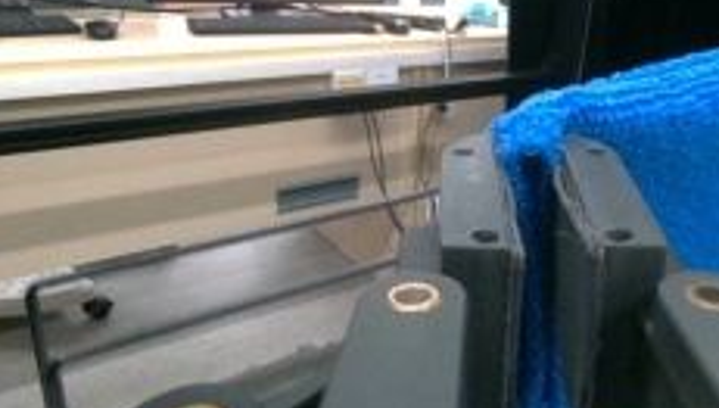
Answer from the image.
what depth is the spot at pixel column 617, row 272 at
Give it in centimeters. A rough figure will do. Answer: 7 cm
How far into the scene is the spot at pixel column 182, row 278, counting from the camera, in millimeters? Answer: 2019 mm
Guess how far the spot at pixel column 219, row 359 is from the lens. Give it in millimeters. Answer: 1682 mm
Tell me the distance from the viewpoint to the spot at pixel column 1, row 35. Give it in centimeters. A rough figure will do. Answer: 139 cm
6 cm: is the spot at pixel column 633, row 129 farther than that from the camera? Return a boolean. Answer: True
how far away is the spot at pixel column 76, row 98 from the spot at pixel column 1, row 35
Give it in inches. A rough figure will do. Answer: 10 in
